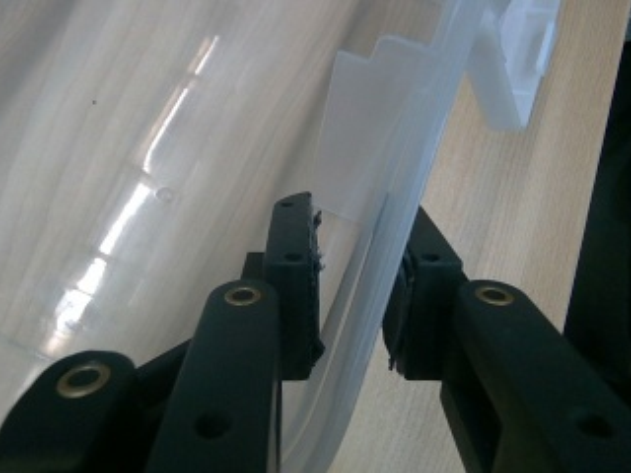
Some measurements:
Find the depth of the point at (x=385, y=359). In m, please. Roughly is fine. Approximately 0.16 meters
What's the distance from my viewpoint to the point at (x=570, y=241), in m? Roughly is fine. Approximately 0.18 meters
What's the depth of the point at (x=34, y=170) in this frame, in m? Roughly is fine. Approximately 0.17 meters
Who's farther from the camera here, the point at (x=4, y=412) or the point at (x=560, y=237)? The point at (x=560, y=237)
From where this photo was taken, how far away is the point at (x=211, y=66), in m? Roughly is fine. Approximately 0.19 meters
